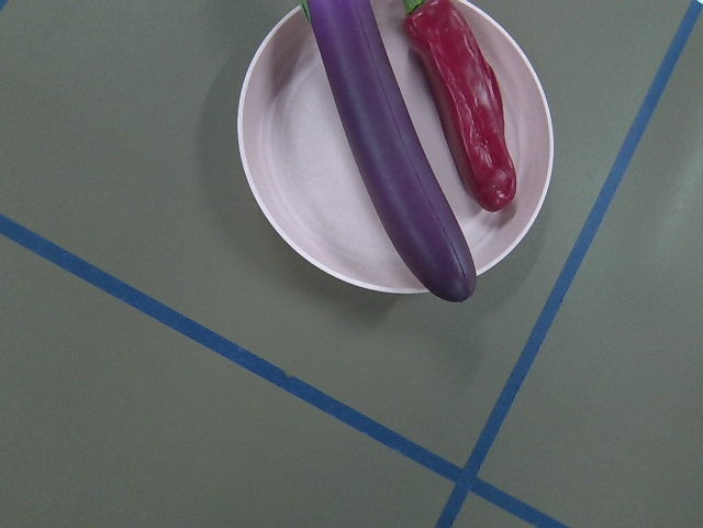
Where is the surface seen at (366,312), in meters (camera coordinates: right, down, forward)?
(0.009, 0.030, 0.327)

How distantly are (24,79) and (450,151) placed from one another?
0.269 metres

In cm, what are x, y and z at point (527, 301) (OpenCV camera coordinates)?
(11.9, 2.4, 34.4)

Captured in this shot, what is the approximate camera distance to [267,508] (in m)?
0.308

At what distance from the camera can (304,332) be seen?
32.1cm

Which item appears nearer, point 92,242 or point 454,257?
point 454,257

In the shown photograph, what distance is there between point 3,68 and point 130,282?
15.2cm

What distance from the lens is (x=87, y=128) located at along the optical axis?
12.33 inches

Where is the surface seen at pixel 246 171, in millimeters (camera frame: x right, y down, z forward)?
(-61, -55, 295)

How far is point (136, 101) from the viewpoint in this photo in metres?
0.319

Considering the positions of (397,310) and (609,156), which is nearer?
(397,310)

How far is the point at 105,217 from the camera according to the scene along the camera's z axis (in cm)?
31.0

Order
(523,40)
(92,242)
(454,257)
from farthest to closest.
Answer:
(523,40)
(92,242)
(454,257)

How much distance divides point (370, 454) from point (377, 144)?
189 millimetres

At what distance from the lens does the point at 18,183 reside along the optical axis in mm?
304

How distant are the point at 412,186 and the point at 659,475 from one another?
264 millimetres

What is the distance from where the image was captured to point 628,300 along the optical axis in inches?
13.97

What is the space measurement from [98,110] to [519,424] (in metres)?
0.334

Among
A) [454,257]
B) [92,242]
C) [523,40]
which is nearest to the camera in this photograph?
[454,257]

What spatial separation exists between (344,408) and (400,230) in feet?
0.388

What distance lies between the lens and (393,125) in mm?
285

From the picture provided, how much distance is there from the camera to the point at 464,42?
309 mm

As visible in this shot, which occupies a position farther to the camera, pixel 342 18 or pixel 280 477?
pixel 280 477
